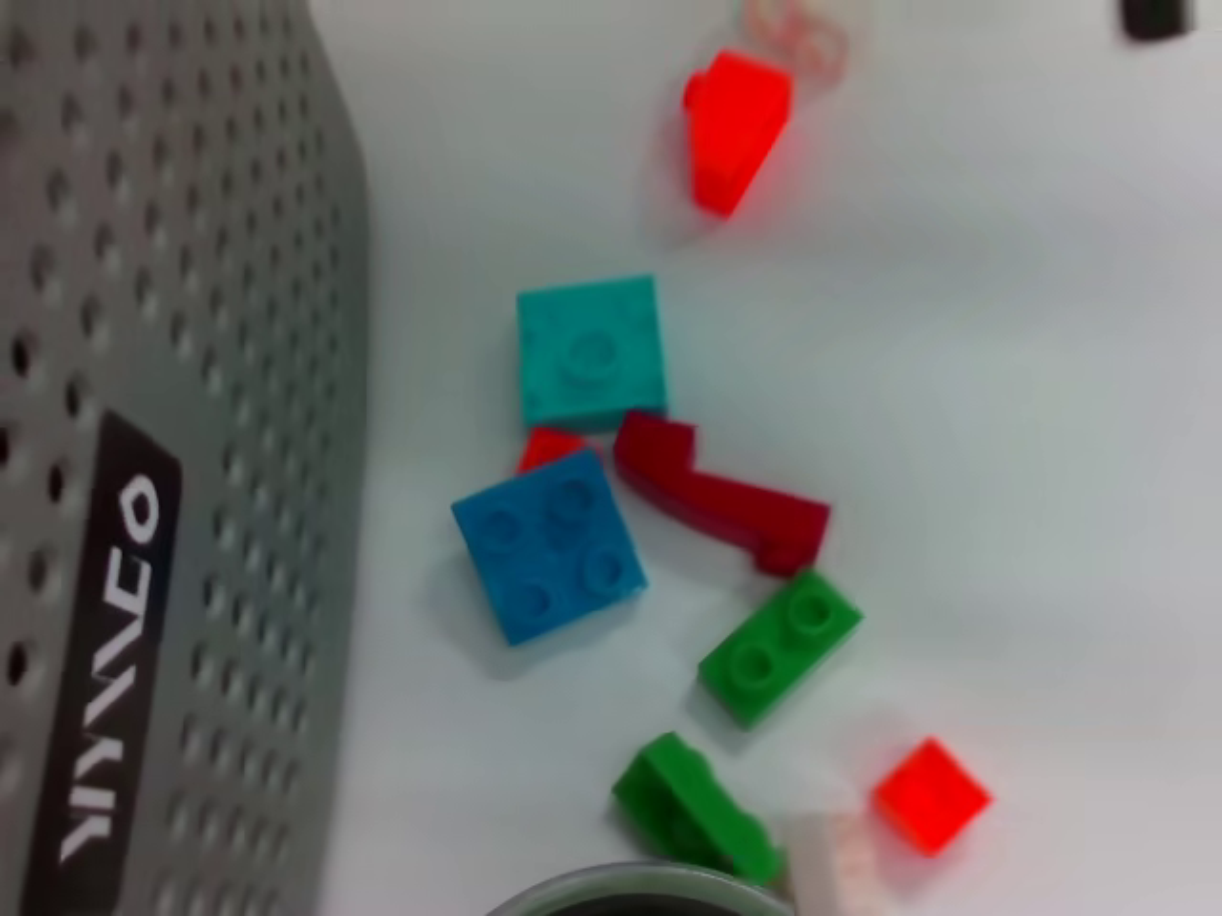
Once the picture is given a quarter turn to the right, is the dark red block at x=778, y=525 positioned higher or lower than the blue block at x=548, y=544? lower
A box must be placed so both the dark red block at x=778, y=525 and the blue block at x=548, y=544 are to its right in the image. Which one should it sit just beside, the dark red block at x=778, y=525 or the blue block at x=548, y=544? the blue block
